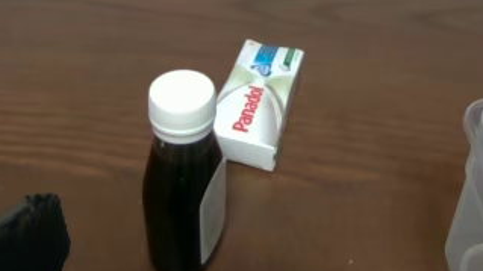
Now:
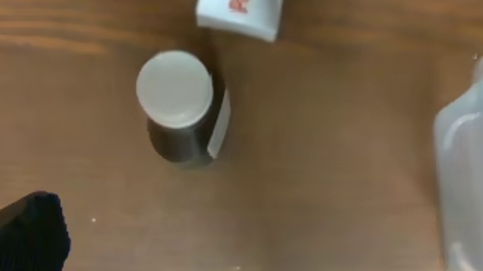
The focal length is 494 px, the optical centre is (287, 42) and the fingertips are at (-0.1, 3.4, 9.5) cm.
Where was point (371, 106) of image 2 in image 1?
[375, 233]
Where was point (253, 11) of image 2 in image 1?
[254, 132]
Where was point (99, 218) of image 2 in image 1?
out of view
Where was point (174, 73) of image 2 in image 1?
[181, 81]
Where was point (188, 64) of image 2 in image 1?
[193, 76]
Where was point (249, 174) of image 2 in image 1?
out of view
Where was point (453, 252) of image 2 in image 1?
out of view
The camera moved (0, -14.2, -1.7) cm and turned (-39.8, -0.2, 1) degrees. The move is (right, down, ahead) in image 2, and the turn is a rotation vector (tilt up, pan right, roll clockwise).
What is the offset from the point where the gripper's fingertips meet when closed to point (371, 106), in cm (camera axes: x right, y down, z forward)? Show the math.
In image 1: (375, 233)
Lens distortion: small
Corrected for the turn = (375, 233) rotated by (39.8, 0.2, -1) degrees = (376, -126)
Disparity in y = -126 − 106 = -232 px
Pixels from centre = -126 − 42 = -168 px
Depth = (focal length × move down − pixels from centre × move ahead) / disparity = (494 × (-14.2) − (-168) × (-1.7)) / (-232) = (-7014.8 − 285.6) / (-232) = -7300.4 / (-232) = 31.5 cm
Right of the camera = (x − centre x) × depth / focal length = (371 − 287) × 31.5 / 494 = 5.4 cm
Down from the camera = (y − centre y) × depth / focal length = (106 − 42) × 31.5 / 494 = 4.1 cm
From the fingertips = (right, down, depth) − fingertips = (5.4, 4.1, 31.5) − (-0.1, 3.4, 9.5) = (5.5, 0.7, 22.0) cm
If I closed now, would that point be between the fingertips? no
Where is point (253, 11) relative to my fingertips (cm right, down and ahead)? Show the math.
In image 1: (254, 132)
Lens distortion: small
Corrected for the turn = (254, 132) rotated by (39.8, 0.2, -1) degrees = (250, -236)
Disparity in y = -236 − 11 = -247 px
Pixels from centre = -236 − 42 = -278 px
Depth = (focal length × move down − pixels from centre × move ahead) / disparity = (494 × (-14.2) − (-278) × (-1.7)) / (-247) = (-7014.8 − 472.6) / (-247) = -7487.4 / (-247) = 30.3 cm
Right of the camera = (x − centre x) × depth / focal length = (253 − 287) × 30.3 / 494 = -2.1 cm
Down from the camera = (y − centre y) × depth / focal length = (11 − 42) × 30.3 / 494 = -1.9 cm
From the fingertips = (right, down, depth) − fingertips = (-2.1, -1.9, 30.3) − (-0.1, 3.4, 9.5) = (-2.0, -5.3, 20.8) cm
If I closed now, would that point be between the fingertips? no
